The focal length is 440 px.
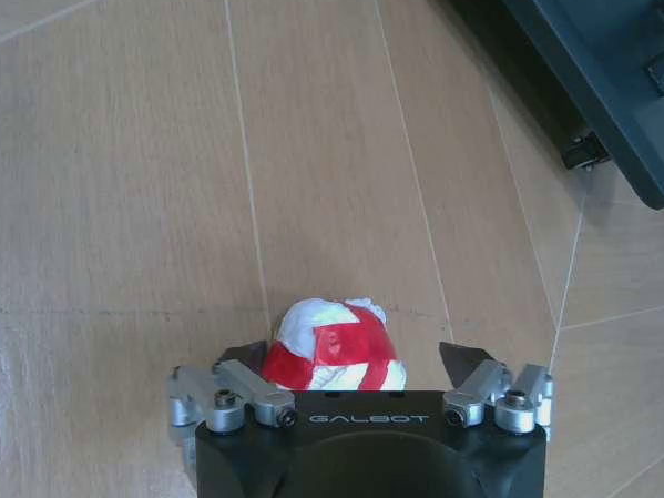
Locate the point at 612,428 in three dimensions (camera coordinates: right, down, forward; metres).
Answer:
(0.264, 0.169, 0.402)

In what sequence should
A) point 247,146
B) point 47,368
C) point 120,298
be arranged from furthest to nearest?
1. point 247,146
2. point 120,298
3. point 47,368

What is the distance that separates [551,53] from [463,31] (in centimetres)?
8.5

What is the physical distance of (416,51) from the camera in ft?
1.201

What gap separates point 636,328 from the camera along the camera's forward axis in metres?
0.483

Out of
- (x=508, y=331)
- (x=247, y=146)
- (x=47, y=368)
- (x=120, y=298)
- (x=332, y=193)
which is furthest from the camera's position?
(x=508, y=331)

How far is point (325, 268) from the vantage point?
25.5 centimetres

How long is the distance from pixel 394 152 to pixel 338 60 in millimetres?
76

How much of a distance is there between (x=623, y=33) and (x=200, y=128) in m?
0.477

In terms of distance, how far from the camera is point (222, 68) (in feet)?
0.828

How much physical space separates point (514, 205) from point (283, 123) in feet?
0.771

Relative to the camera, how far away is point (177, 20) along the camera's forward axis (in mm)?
243

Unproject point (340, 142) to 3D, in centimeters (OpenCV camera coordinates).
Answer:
(0.6, -7.0, 28.7)

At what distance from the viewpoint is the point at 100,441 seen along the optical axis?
0.174m

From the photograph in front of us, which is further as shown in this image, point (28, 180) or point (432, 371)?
point (432, 371)

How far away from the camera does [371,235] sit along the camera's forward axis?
28.2 centimetres

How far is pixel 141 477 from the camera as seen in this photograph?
0.180m

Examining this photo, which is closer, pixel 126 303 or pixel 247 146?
pixel 126 303

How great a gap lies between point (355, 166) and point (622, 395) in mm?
367

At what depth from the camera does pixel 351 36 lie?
325 mm

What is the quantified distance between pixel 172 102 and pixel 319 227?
10.5 cm

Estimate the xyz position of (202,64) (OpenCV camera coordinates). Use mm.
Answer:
(-73, -104, 245)
